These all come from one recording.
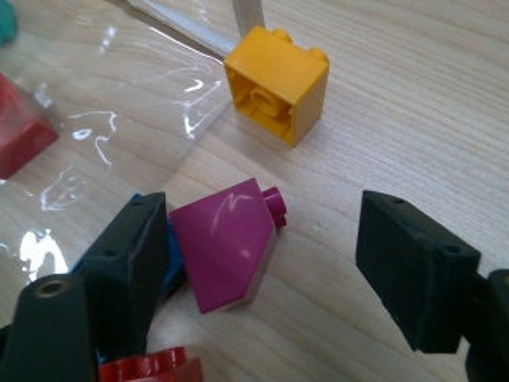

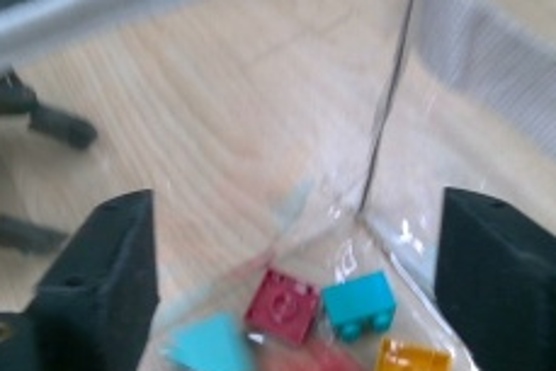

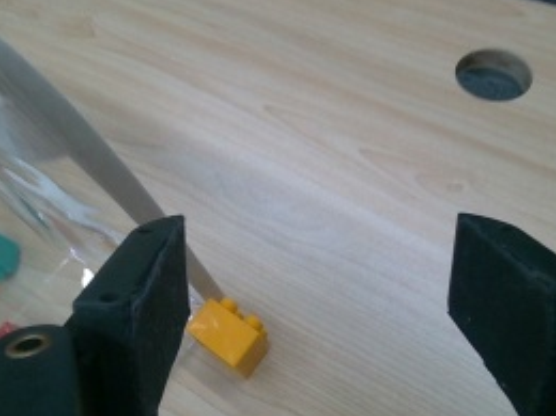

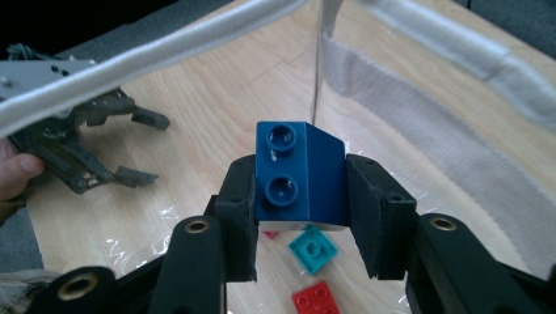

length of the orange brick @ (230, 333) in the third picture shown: 3.8 cm
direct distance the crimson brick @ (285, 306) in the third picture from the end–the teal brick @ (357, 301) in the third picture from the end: 4.1 cm
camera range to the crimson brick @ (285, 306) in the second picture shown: 27.0 cm
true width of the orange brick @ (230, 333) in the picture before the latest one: 2.3 cm
